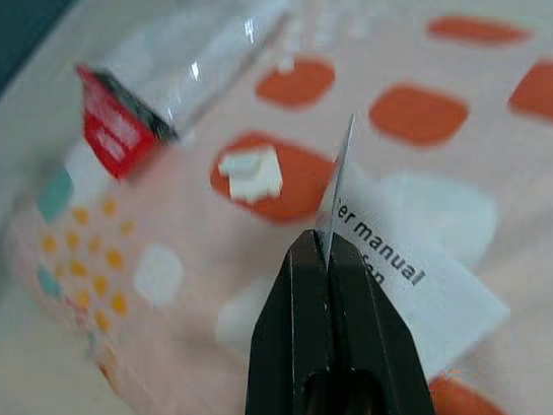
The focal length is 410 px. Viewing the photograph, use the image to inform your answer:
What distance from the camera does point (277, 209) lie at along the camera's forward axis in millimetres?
215

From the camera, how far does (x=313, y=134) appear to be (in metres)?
0.23

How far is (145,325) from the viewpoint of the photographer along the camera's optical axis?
238 millimetres

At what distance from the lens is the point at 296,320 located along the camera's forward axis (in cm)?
7.4

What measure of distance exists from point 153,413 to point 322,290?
200 mm

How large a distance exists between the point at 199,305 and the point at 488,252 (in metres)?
0.14

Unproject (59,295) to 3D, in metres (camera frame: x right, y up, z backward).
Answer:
(-0.157, -0.063, -0.297)

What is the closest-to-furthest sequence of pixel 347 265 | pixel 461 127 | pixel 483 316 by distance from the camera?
pixel 347 265 < pixel 483 316 < pixel 461 127

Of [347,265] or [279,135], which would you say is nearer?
[347,265]

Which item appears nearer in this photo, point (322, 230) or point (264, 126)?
point (322, 230)

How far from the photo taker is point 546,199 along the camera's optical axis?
16.9 centimetres

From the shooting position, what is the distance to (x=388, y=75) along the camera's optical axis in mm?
235

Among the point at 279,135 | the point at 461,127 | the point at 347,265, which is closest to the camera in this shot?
the point at 347,265

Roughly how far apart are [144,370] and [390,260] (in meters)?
0.15

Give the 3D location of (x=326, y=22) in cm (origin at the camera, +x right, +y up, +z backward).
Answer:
(3.4, 12.7, -27.4)

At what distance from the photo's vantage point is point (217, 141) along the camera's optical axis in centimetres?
25.2

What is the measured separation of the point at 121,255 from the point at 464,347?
20.1 centimetres

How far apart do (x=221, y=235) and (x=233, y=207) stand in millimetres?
17

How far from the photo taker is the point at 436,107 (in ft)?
0.69

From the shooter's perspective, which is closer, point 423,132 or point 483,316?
point 483,316

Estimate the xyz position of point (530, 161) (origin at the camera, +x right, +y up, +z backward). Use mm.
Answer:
(114, 21, -179)

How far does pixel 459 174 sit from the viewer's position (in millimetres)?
188

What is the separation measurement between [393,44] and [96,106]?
0.20 meters
